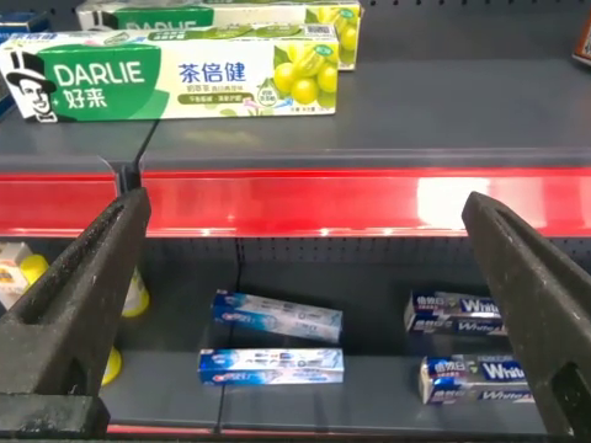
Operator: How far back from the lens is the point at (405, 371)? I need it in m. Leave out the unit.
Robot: 0.594
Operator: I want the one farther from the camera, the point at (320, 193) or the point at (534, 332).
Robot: point at (320, 193)
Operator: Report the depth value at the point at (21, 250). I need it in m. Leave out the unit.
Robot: 0.530
